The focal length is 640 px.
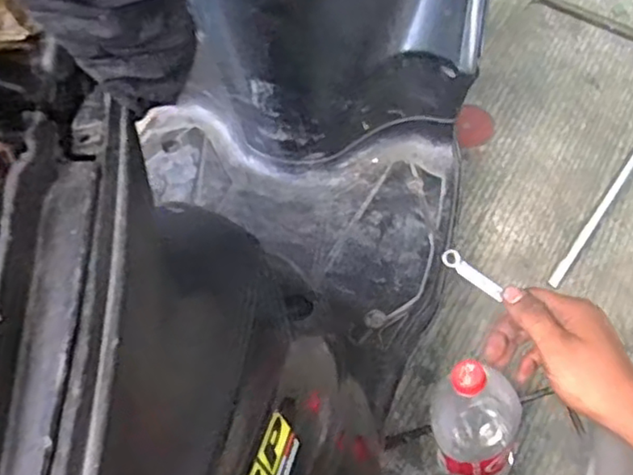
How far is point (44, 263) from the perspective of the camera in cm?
31.3

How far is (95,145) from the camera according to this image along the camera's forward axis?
360mm

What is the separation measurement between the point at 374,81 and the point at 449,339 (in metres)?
0.41

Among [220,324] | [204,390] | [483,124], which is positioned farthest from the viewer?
[483,124]

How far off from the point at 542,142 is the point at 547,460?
0.57m

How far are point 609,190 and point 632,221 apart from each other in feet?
0.22

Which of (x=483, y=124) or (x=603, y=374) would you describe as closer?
(x=603, y=374)

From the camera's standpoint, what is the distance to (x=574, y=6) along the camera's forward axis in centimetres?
125.4

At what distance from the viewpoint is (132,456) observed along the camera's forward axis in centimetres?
30.3

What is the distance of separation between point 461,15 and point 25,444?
55.2 cm

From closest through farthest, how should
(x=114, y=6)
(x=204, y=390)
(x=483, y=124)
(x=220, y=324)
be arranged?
(x=114, y=6)
(x=204, y=390)
(x=220, y=324)
(x=483, y=124)

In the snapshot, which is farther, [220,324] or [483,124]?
[483,124]

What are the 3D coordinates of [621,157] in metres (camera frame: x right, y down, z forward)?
(0.528, -0.143, 1.047)

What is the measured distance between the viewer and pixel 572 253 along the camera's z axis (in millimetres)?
983

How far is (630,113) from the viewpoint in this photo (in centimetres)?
111.5

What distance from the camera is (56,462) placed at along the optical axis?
26.4 centimetres

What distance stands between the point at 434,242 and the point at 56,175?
0.48 m

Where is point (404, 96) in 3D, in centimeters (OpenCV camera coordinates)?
(11.1, -16.6, 78.8)

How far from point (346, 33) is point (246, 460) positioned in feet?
1.60

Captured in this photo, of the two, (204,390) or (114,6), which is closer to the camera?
(114,6)

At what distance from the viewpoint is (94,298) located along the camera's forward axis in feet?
1.01

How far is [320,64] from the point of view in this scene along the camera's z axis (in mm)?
731

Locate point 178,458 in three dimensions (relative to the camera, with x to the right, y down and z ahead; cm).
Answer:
(-6.3, 10.6, 32.3)
